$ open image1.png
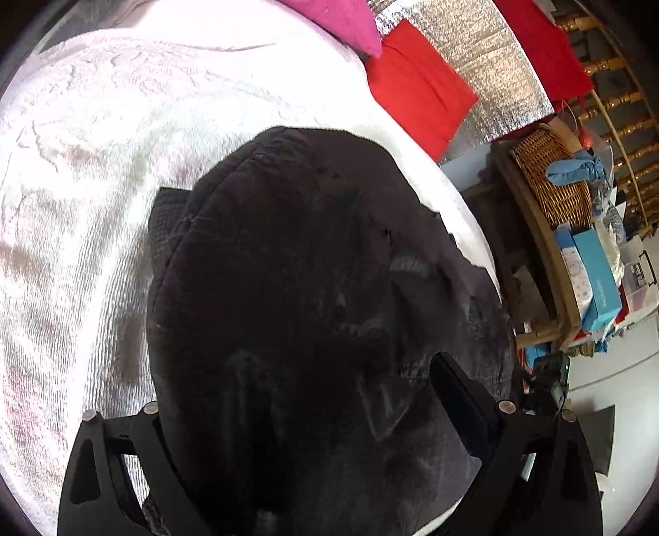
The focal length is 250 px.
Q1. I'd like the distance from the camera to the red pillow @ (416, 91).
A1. 53.2 centimetres

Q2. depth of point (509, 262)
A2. 90.1 centimetres

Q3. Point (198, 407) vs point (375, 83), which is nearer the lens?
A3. Point (198, 407)

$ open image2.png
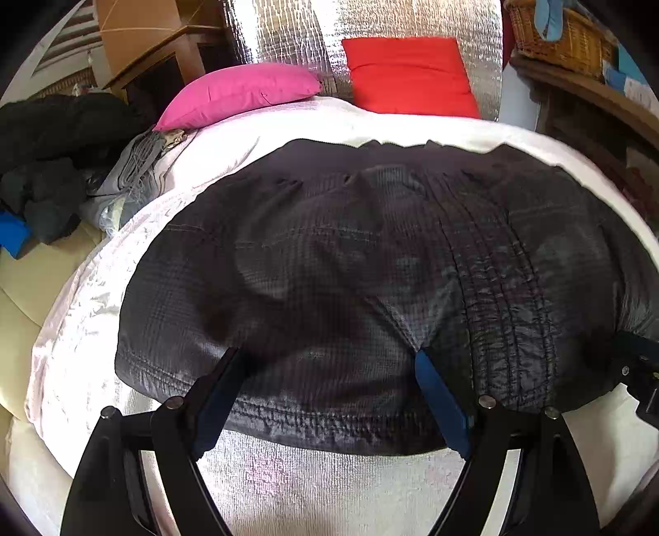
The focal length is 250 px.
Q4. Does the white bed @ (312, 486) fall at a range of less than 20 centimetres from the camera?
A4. Yep

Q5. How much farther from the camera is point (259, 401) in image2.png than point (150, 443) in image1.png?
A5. 5.8 centimetres

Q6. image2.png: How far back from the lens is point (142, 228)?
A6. 36.7 centimetres

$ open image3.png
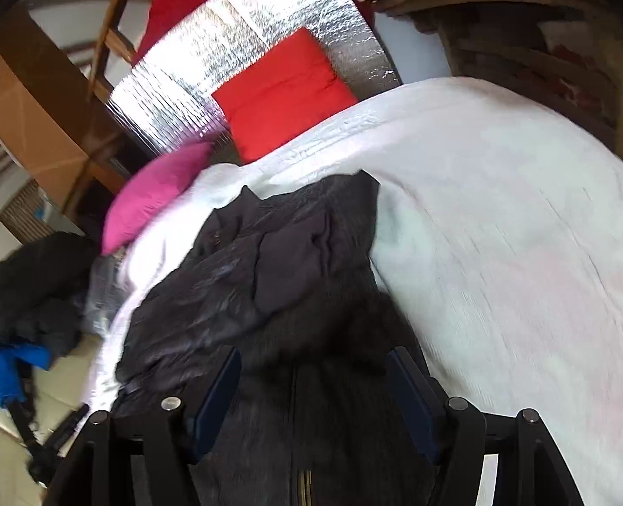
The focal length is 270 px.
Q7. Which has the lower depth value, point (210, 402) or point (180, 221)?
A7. Point (210, 402)

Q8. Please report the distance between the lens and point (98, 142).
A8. 75.4 centimetres

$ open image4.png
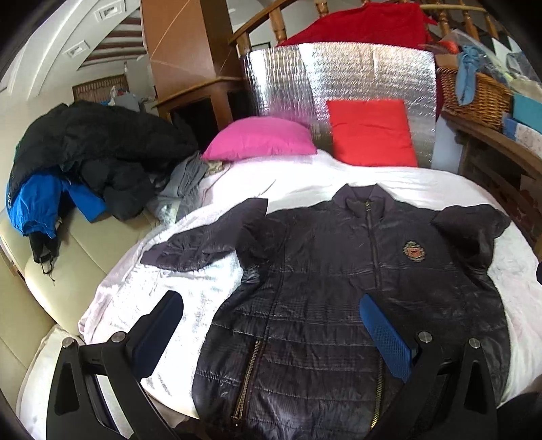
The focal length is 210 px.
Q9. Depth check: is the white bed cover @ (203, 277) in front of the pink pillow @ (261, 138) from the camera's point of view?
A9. Yep

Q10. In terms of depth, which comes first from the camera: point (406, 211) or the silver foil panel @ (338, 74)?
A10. Point (406, 211)

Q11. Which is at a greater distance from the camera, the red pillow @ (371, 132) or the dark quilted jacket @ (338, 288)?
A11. The red pillow

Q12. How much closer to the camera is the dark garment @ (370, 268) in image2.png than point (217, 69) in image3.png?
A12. 62.9 centimetres

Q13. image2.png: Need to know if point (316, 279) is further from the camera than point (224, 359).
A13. Yep

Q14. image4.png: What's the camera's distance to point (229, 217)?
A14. 40.1 centimetres

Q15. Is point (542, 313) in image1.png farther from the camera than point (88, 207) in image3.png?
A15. Nope

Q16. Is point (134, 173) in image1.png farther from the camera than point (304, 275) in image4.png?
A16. Nope

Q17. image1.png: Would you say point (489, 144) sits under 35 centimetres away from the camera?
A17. Nope

